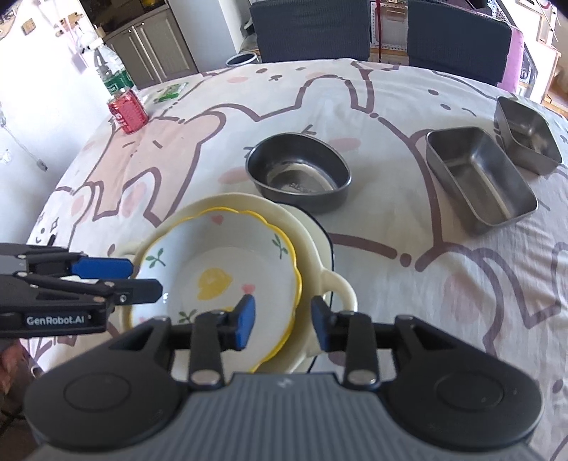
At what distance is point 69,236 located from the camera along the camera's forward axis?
1.163 feet

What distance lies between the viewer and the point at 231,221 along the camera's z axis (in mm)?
190

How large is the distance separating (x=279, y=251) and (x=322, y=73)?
414mm

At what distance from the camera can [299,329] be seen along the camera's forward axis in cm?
16.1

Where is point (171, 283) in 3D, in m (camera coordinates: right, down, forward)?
(-0.087, 0.032, 0.190)

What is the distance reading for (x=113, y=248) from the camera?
0.32 metres

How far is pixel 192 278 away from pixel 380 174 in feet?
0.77

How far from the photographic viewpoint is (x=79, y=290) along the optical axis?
0.12m

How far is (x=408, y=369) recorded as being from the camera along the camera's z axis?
56mm

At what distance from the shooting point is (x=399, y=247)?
243mm

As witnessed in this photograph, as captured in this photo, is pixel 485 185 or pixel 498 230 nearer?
pixel 498 230

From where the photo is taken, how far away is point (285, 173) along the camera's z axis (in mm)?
302

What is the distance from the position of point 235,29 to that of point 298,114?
199.4cm

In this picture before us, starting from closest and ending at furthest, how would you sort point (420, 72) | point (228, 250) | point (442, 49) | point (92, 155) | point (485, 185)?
point (228, 250) < point (485, 185) < point (420, 72) < point (92, 155) < point (442, 49)

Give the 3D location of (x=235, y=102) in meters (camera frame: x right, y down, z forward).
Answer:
(-0.089, -0.254, 0.423)

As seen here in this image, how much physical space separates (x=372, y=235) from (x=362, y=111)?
21.6 centimetres

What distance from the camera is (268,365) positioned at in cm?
15.1

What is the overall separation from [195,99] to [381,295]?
498 millimetres

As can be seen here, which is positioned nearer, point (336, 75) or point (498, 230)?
point (498, 230)

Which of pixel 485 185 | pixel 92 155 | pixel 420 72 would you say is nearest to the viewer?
pixel 485 185

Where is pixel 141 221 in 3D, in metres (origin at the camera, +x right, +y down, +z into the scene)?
(-0.199, -0.028, 0.326)

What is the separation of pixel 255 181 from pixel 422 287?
0.633ft

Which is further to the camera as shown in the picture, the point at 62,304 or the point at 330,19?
the point at 330,19
